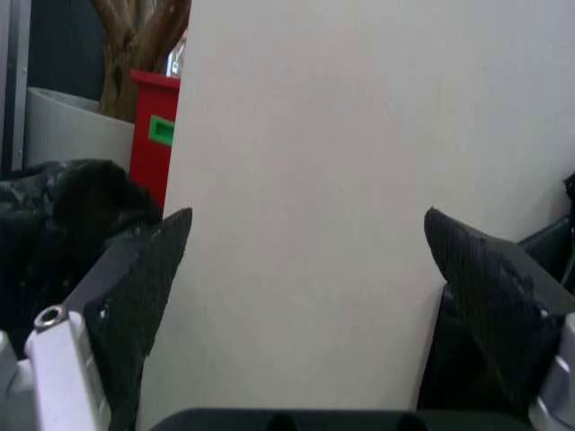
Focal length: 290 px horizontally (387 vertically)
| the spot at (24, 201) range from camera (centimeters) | 36 |
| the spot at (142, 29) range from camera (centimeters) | 81 |
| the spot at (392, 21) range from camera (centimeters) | 41 |
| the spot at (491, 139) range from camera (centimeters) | 41 |
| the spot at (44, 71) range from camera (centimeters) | 84 |
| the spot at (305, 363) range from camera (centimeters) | 47 |
